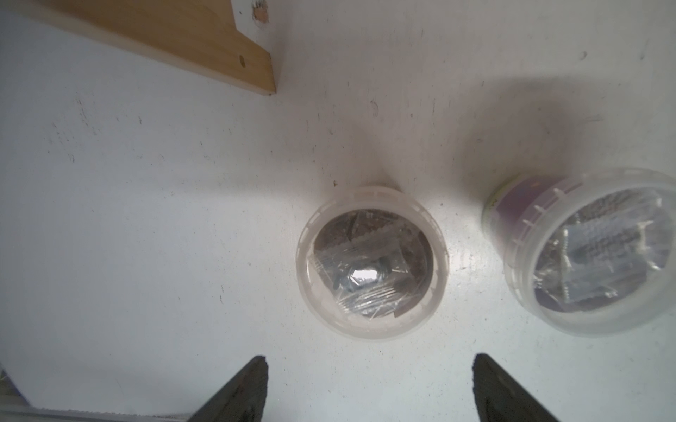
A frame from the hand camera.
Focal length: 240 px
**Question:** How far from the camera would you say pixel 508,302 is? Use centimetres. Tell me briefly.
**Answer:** From the lens, pixel 508,302 is about 17.9 cm away.

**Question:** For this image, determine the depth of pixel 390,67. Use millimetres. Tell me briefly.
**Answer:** Along the camera's viewing axis, pixel 390,67 is 135 mm out.

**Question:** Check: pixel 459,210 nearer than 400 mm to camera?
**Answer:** Yes.

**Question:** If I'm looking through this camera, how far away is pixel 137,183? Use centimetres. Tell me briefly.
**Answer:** Looking through the camera, pixel 137,183 is about 17.2 cm away.

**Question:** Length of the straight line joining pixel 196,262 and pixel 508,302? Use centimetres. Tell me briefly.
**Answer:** From pixel 196,262 to pixel 508,302 it is 24.5 cm.

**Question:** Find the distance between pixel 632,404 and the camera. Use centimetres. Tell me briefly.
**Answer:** Pixel 632,404 lies at roughly 20.2 cm from the camera.

